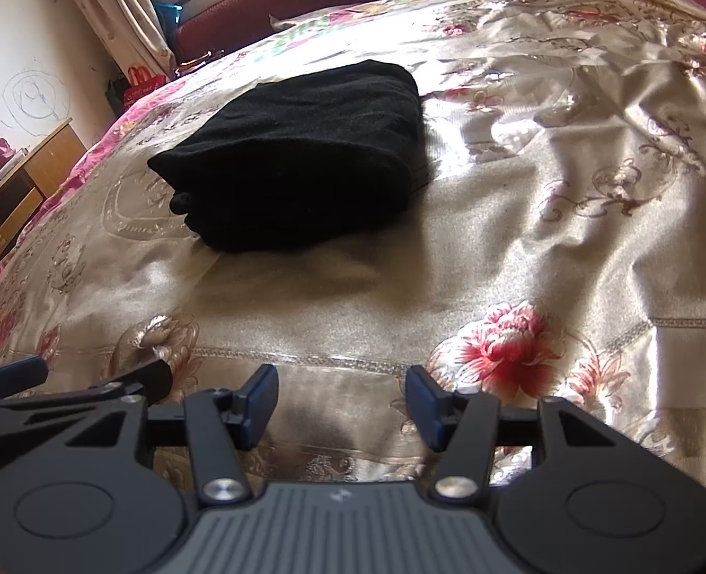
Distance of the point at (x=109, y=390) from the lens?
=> Around 0.105 meters.
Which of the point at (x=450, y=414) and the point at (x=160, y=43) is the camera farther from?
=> The point at (x=160, y=43) is more distant.
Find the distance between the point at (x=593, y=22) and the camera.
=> Looks like 0.434 meters.
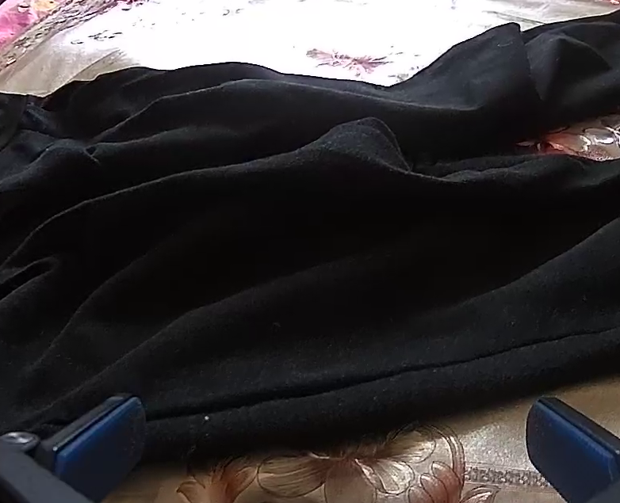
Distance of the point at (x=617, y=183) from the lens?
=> Around 0.273 meters.
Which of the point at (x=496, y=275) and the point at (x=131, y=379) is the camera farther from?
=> The point at (x=496, y=275) is more distant.
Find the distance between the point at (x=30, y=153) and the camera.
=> Looks like 0.407 meters.
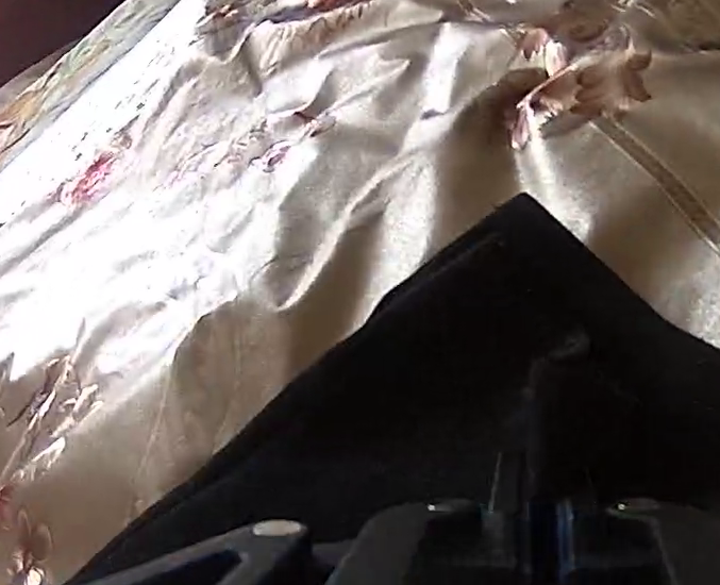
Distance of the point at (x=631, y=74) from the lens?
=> Around 0.247 meters.
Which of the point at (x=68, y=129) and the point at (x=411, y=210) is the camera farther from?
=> The point at (x=68, y=129) is more distant.
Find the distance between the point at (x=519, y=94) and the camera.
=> Looks like 0.303 meters.
